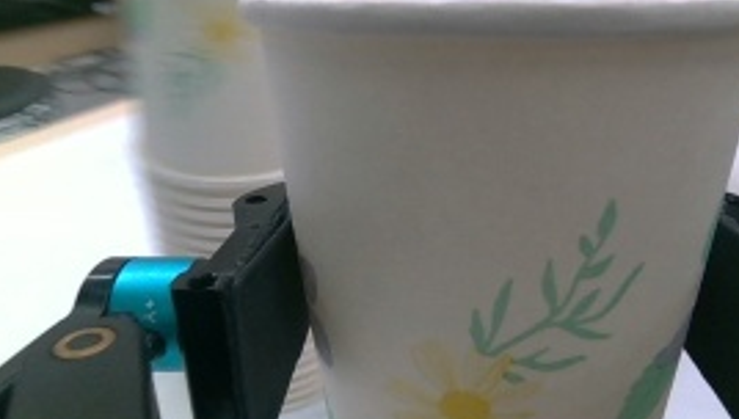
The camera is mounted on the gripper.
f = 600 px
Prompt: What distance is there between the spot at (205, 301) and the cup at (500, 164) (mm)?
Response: 40 mm

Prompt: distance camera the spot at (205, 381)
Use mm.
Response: 79 mm

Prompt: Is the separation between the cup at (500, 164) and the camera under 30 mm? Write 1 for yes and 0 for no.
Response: 0

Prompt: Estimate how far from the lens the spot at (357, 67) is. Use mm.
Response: 63 mm

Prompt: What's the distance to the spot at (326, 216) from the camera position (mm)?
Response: 76 mm

